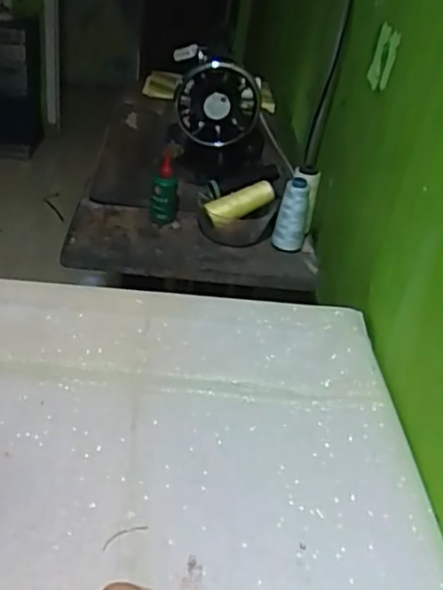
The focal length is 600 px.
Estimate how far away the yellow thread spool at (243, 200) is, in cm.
94.1
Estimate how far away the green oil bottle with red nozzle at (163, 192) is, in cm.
96.5
